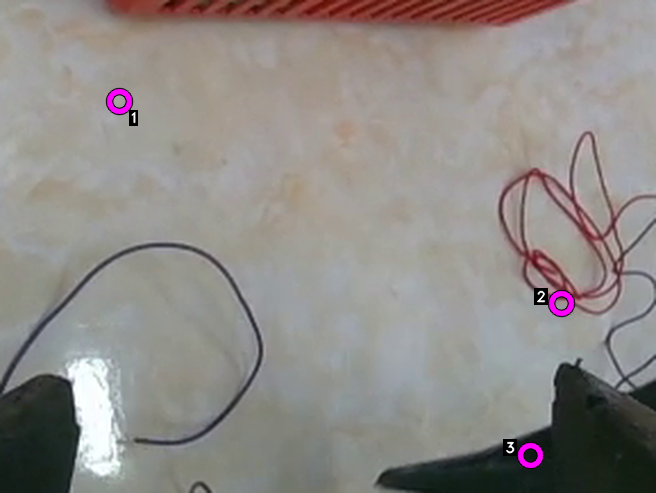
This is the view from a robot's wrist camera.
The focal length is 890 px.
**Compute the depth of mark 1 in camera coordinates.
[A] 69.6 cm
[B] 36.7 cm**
[B]

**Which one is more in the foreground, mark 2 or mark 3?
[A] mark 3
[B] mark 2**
[A]

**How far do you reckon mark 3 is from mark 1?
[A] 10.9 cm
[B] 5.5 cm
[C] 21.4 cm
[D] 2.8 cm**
[C]

